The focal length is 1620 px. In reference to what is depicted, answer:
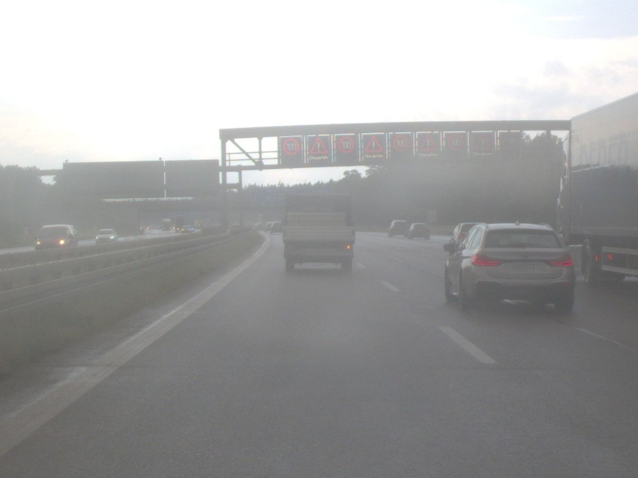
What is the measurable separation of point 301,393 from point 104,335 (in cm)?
709

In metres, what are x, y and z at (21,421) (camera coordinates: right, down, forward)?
(-2.32, 1.42, 12.70)

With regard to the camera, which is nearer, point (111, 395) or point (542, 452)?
point (542, 452)

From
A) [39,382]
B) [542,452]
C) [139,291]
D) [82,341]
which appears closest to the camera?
[542,452]

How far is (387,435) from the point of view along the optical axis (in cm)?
1160

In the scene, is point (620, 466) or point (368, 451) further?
point (368, 451)

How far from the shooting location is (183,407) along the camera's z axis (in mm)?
13191

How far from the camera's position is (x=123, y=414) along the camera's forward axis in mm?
12888

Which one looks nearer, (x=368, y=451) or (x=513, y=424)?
(x=368, y=451)

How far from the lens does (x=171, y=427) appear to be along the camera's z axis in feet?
40.3

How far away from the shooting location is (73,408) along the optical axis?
1333cm

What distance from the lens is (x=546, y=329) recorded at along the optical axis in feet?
80.4

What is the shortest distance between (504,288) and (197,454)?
14353mm

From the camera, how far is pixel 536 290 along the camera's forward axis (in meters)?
24.5

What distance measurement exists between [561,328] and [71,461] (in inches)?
594

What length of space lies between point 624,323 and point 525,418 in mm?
12182

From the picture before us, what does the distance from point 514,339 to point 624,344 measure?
166cm

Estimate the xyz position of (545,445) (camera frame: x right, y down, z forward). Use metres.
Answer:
(1.53, 1.38, 10.90)

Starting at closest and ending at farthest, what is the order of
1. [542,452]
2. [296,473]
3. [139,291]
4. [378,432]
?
[296,473] → [542,452] → [378,432] → [139,291]

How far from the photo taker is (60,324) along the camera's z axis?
19.4m

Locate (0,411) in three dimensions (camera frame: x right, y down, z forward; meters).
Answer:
(-2.54, 1.37, 12.94)

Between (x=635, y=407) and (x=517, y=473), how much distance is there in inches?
145

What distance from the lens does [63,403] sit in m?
13.7
